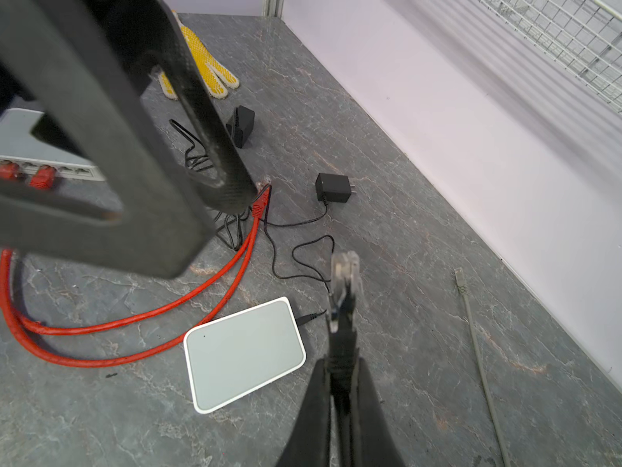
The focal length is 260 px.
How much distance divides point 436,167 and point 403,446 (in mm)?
445

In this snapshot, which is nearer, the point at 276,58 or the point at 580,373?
the point at 580,373

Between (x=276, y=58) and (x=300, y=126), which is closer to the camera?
(x=300, y=126)

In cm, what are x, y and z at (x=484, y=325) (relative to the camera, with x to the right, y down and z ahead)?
(26.5, 13.1, 37.9)

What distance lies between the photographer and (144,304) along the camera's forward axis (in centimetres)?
28.5

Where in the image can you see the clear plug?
[346,271]

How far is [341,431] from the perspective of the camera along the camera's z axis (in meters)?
0.07

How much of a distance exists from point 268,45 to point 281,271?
1.672 feet

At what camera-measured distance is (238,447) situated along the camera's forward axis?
249 mm

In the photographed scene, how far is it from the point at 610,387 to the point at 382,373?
0.42m

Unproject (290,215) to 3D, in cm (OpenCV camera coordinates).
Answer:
(-2.6, -2.6, 38.1)

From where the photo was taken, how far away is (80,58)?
43 millimetres

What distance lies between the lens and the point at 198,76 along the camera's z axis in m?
0.10

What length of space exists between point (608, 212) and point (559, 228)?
6.2cm

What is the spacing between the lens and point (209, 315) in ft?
0.95

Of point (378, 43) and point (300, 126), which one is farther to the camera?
point (378, 43)

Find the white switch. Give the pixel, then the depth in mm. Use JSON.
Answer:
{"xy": [245, 353], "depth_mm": 266}

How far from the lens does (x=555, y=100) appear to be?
1.144 ft

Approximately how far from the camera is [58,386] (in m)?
0.24
